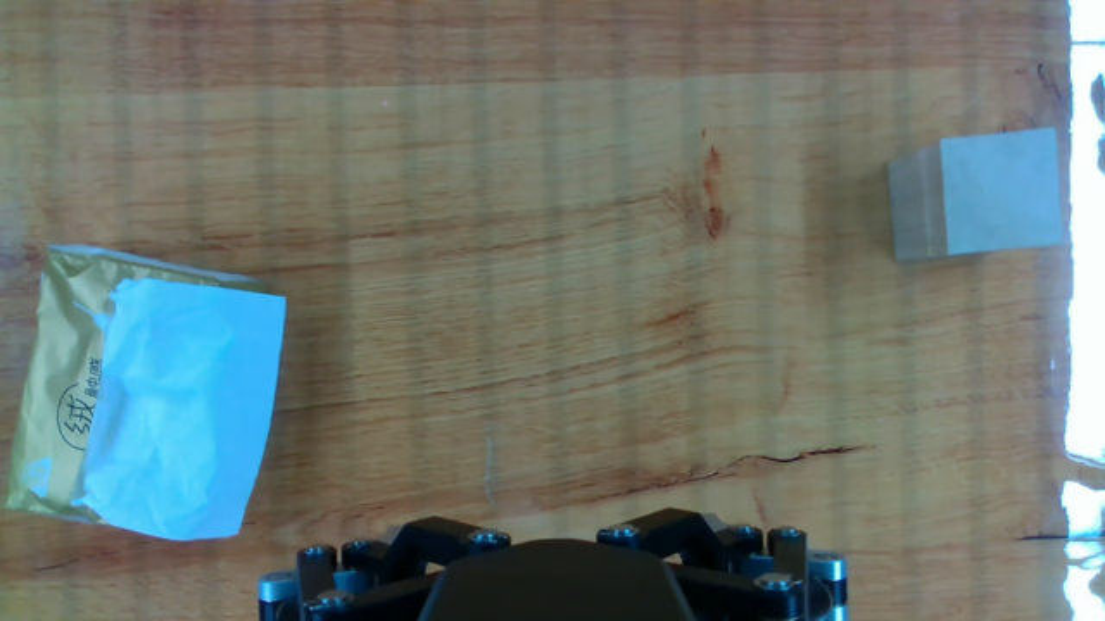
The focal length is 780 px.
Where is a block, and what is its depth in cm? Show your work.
Pixel: (976, 183)
Edges: (969, 136), (981, 251)
Size in pixels = √((981 - 969)² + (251 - 136)²) = 116 px
Real size ≈ 5.8 cm
Depth = focal length · real size / size in pixels = 780 · 5.8 / 116 = 39.0 cm
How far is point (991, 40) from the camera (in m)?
0.450
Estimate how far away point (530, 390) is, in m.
0.450
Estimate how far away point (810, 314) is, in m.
0.452
